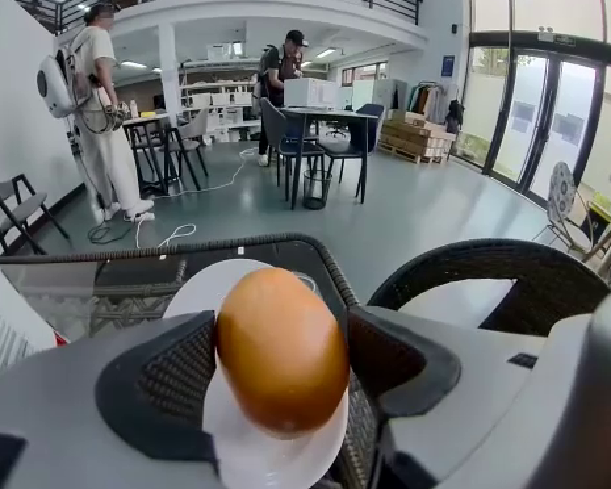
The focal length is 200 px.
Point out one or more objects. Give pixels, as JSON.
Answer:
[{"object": "orange-brown oval food", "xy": [279, 334]}, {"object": "round white plate", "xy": [271, 473]}]

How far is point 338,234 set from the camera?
1.31m

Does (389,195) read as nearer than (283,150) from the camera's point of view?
No

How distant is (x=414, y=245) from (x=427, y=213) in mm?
540

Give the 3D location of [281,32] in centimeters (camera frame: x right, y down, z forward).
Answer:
(-35.0, -415.4, 256.7)

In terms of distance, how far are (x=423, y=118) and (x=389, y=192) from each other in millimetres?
2214

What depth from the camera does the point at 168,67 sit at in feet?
6.08

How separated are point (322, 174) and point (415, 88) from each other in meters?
3.47

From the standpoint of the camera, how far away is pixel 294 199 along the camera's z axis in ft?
4.78

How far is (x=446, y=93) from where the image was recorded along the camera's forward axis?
2680 mm

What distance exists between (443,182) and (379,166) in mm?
875

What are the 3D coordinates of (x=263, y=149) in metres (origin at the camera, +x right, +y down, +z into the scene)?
(-0.509, -1.174, 2.219)

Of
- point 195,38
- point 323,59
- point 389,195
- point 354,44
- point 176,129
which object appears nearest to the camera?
point 176,129

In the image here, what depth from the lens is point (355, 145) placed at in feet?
5.22

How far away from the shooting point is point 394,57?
339.1 centimetres

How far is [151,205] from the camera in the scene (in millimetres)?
1346

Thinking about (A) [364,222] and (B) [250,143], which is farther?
(B) [250,143]

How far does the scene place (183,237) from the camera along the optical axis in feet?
3.75
